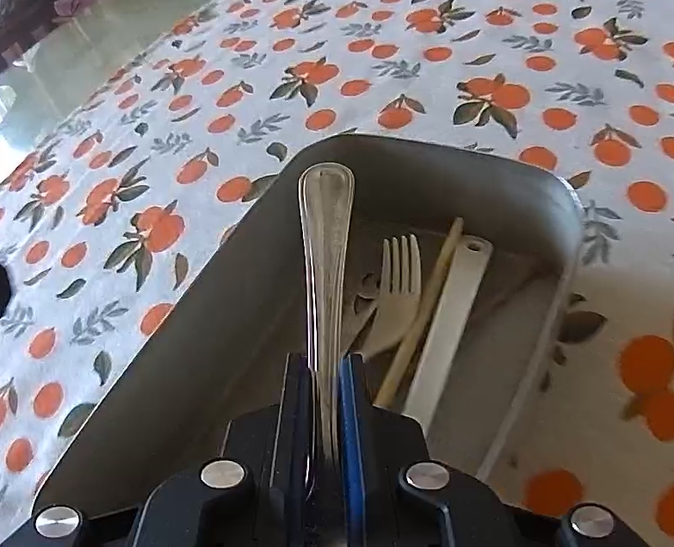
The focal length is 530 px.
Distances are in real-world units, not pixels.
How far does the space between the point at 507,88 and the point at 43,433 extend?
33.3cm

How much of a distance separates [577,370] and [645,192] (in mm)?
106

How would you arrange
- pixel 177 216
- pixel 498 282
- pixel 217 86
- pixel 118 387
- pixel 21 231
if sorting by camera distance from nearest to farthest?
pixel 118 387 → pixel 498 282 → pixel 177 216 → pixel 21 231 → pixel 217 86

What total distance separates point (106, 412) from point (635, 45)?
15.06 inches

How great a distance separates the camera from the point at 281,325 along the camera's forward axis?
238 millimetres

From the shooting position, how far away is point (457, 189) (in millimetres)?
215

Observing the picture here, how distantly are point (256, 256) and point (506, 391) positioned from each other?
0.113m

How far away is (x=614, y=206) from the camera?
0.231 m

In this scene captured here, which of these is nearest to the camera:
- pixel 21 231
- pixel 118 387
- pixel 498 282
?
pixel 118 387

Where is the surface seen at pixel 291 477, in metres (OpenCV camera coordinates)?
(-0.008, 0.035, 0.085)

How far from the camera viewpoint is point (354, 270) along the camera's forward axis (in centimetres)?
24.4

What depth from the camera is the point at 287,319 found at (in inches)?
9.43

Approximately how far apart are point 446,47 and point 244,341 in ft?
0.850

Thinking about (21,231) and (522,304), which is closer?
(522,304)

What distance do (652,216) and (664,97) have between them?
0.104m

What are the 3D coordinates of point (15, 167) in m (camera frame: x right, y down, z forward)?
(-0.303, -0.096, 0.427)

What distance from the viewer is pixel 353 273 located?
24.4 cm

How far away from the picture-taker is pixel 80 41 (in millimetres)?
618

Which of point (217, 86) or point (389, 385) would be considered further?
point (217, 86)

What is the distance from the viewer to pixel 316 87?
36.1 centimetres

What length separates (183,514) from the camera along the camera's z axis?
0.072 meters

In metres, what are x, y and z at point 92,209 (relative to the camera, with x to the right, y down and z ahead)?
(-0.171, -0.043, 0.341)

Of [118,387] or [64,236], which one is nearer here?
[118,387]
